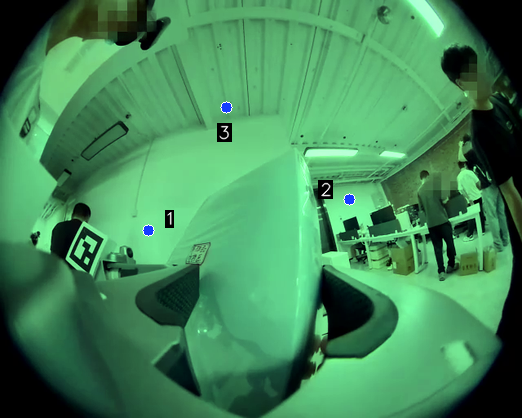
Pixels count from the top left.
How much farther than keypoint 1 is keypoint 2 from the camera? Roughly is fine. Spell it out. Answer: Two hundred eighty-nine centimetres.
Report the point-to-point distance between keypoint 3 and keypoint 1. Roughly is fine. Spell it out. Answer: One hundred eighty centimetres.
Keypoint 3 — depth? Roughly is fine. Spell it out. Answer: One hundred thirty-seven centimetres.
